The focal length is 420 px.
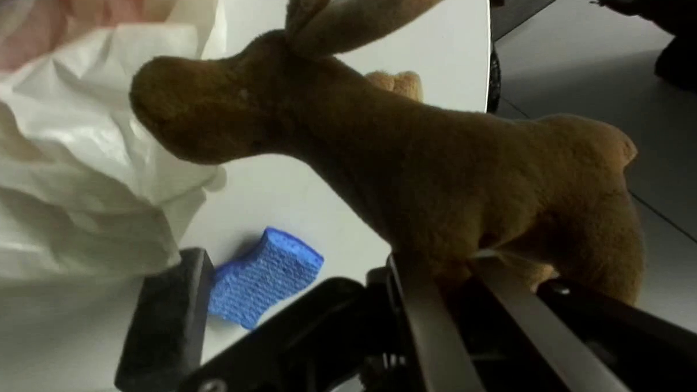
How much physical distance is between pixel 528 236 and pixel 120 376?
28.3 centimetres

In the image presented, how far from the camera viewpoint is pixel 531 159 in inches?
4.79

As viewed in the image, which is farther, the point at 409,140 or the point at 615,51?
the point at 615,51

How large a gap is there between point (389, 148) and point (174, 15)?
0.220 meters

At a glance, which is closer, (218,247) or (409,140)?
(409,140)

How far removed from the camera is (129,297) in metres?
0.403

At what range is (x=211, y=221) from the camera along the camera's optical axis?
372 millimetres

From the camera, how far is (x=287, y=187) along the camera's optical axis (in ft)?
1.206

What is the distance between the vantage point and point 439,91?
1.124ft

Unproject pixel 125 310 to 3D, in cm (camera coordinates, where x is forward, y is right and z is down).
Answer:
(41.2, -21.8, 11.2)

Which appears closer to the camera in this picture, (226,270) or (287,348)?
(287,348)

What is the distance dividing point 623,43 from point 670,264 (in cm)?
65.6

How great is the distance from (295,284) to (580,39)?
3.927 ft

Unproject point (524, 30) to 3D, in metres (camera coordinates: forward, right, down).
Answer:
(1.415, 0.583, -0.550)

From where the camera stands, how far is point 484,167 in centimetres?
12.0

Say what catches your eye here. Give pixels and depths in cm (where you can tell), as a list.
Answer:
- blue sponge (267,275): 38.6 cm
- brown plush animal (438,160): 12.2 cm
- white plastic bag (80,160)

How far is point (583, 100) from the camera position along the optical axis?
106.6 centimetres

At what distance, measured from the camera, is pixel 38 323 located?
1.325 feet
